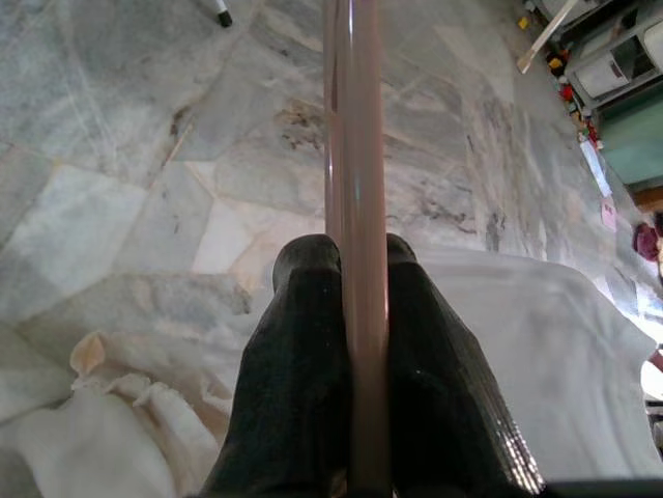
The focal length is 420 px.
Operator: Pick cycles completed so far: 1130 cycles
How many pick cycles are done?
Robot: 1130 cycles
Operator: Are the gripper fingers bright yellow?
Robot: No, the gripper fingers are black.
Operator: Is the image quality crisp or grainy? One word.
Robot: Grainy
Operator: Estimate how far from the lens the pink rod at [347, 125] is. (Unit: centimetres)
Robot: Depth: 7.1 centimetres.
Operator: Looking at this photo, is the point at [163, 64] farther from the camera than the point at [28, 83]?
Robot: Yes.
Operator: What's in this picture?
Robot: A black two-finger gripper holds a long pinkish rod above a marble floor, with white fabric on both sides and assorted clutter at the right edge.
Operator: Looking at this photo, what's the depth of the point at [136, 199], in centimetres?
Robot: The camera is 82.5 centimetres from the point at [136, 199].
